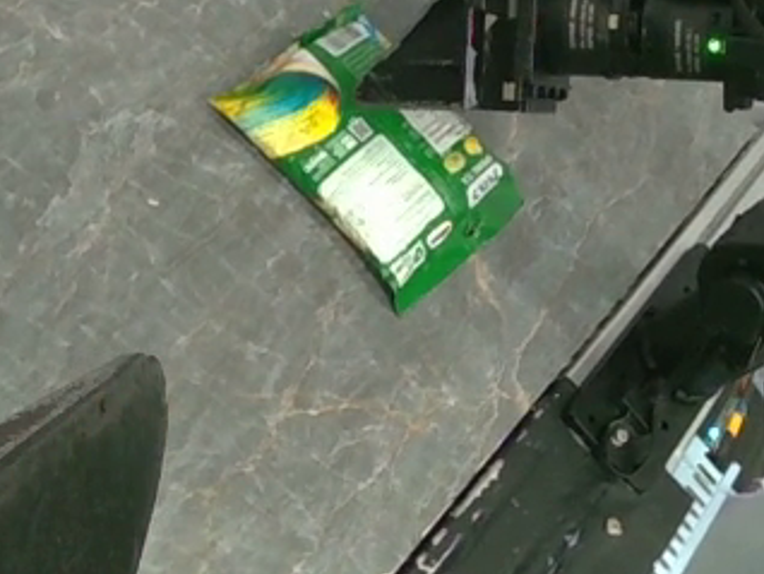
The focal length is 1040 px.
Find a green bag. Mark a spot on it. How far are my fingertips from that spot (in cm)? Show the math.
Where the fingertips would meet: pixel (459, 369), depth ~ 14.9 cm
Green bag: pixel (395, 169), depth ~ 60.0 cm
Forward = object depth - fingertip depth = 60.0 - 14.9 = 45.1 cm
Right of the fingertips ~ -4.3 cm
Down from the fingertips ~ -5.9 cm
Total distance = sqrt(forward**2 + right**2 + down**2) = sqrt(45.1**2 + (-4.3)**2 + (-5.9)**2) = 45.7 cm
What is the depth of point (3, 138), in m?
0.516
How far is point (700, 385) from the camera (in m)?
0.642
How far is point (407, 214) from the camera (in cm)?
59.3
